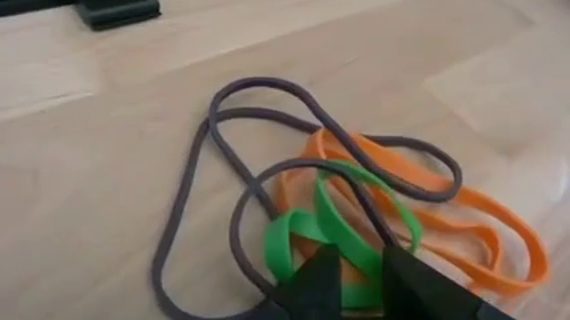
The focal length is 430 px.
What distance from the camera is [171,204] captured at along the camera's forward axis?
10.4 cm

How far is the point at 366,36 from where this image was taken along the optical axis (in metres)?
0.176

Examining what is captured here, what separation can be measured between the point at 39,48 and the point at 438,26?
0.513 ft

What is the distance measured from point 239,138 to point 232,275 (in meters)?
0.048

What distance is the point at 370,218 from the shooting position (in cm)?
11.6

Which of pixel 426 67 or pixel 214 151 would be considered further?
pixel 426 67

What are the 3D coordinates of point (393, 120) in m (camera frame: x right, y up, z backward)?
(0.037, 0.013, -0.146)

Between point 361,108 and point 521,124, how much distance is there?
0.067 meters

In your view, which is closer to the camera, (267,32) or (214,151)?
(214,151)

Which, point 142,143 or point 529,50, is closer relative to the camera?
point 142,143

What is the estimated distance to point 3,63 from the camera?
0.418 feet

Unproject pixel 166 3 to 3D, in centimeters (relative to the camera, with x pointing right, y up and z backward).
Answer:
(-4.2, 5.6, -16.4)

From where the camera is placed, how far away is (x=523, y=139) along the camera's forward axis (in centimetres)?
15.5

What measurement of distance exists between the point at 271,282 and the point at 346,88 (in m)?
0.077

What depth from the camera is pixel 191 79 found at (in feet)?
0.459

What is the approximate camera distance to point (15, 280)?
0.282 feet

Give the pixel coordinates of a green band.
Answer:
[357, 270]

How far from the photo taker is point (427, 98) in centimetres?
15.9
